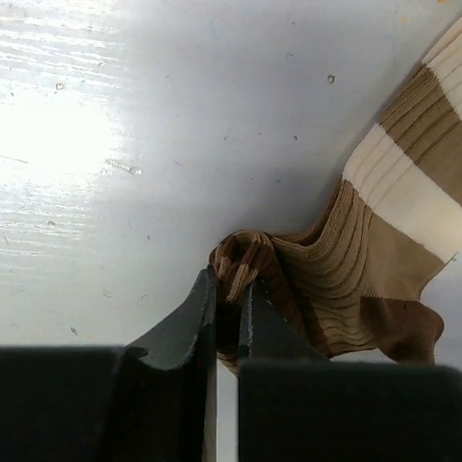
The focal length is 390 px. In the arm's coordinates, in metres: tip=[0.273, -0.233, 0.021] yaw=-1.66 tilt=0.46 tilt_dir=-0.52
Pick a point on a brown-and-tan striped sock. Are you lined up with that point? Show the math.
Brown-and-tan striped sock: at (434, 181)
Where the gripper would land: (230, 261)
Error right in the image ≈ 0.082 m
Error up in the image ≈ 0.031 m
Image right, in the arm's axes = (cos(yaw), sin(yaw)) = (cos(-1.66), sin(-1.66)) = (-0.089, -0.996)
Image up, in the arm's axes = (-sin(yaw), cos(yaw)) = (0.996, -0.089)
Move = error right · image right + error up · image up = 0.082 · (-0.089, -0.996) + 0.031 · (0.996, -0.089) = (0.024, -0.084) m
Target = tip + move = (0.273, -0.233) + (0.024, -0.084) = (0.297, -0.317) m
Distance to move = √(0.024² + (-0.084)²) = 0.087 m
Lined up (within 0.02 m)? 0.087 ≥ 0.02, so no
